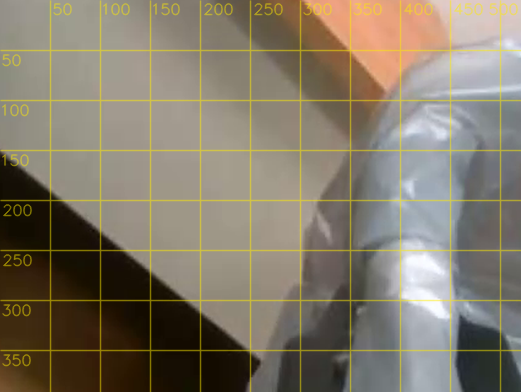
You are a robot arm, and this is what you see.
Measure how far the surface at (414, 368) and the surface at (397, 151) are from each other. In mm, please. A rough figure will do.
48 mm
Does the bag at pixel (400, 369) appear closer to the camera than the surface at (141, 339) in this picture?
yes
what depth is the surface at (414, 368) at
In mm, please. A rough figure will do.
110 mm
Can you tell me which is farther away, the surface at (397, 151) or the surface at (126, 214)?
the surface at (126, 214)
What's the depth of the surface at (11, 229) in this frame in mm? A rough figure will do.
634 mm
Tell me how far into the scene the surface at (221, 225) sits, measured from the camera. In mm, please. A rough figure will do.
368 mm
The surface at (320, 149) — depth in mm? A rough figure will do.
342 mm
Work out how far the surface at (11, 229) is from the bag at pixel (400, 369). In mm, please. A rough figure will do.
589 mm
